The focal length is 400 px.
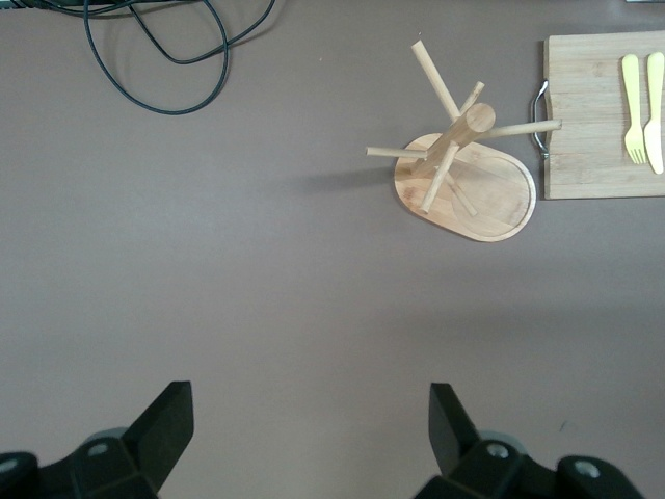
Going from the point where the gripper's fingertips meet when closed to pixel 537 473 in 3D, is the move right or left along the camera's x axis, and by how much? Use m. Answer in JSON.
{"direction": "right", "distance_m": 0.062}

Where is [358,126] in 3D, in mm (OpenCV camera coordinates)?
(36, -196, 619)

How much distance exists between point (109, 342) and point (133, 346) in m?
0.040

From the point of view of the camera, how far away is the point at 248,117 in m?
0.622

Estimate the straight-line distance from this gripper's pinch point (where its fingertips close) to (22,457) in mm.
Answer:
94

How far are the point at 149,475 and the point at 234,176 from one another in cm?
55.3

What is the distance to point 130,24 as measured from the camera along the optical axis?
0.619 m

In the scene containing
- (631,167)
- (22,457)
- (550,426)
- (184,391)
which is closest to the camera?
(22,457)

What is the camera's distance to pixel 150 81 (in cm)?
62.3

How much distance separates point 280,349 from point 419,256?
0.867 feet

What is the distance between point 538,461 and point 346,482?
0.310 meters

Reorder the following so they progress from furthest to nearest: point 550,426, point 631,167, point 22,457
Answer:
point 550,426
point 631,167
point 22,457

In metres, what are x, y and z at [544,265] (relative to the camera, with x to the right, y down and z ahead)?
(0.325, 0.018, 0.623)

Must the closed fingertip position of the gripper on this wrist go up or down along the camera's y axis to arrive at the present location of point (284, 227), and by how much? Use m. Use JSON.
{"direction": "up", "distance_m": 0.104}

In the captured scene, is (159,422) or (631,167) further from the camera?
(631,167)

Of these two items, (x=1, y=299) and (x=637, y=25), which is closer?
(x=637, y=25)

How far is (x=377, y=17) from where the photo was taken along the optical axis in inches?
24.02

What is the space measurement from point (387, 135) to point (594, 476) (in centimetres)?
57.7

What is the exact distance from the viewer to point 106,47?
0.622 meters

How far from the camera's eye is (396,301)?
63.1cm

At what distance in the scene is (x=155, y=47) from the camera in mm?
620

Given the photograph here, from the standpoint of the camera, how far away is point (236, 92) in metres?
0.621

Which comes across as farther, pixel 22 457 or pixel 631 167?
pixel 631 167

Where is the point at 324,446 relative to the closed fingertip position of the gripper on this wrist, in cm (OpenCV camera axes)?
(-0.8, 24.8, 48.2)

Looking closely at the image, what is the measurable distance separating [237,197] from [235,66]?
0.202 m

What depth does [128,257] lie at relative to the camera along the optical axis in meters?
0.638

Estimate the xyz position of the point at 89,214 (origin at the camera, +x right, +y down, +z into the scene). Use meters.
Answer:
(-0.391, -0.062, 0.636)
